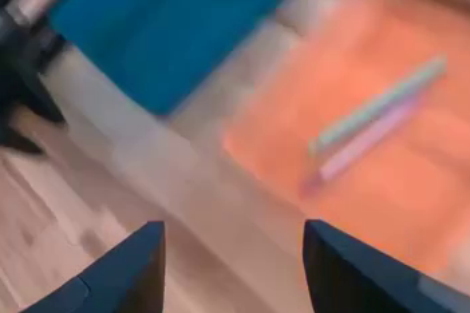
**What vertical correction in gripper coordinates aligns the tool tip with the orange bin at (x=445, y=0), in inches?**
Up by 2.3 inches.

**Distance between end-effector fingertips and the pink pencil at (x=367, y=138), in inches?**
About 12.3 inches.

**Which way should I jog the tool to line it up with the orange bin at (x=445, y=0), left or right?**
Right.

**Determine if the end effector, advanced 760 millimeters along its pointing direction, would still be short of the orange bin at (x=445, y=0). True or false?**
False.

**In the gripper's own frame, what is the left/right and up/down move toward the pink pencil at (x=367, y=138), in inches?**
Right by 5.4 inches / down by 2.3 inches.

